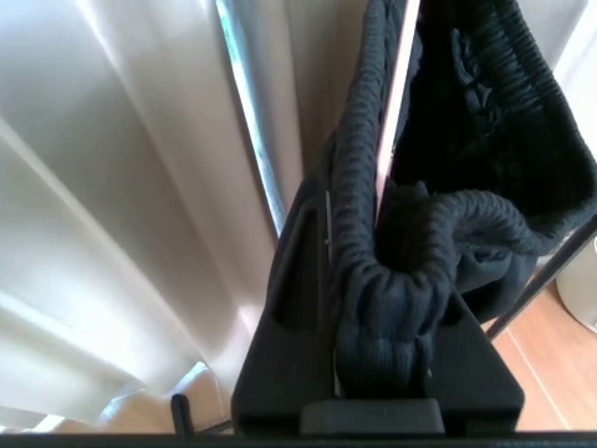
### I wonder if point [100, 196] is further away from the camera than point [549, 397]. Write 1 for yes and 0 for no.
0

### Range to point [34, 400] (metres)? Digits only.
0.897

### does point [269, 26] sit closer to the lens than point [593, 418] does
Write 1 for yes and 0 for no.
1

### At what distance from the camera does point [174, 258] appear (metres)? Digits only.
0.668

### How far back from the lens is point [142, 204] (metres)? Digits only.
0.549

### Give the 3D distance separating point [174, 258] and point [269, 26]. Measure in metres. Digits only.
0.409

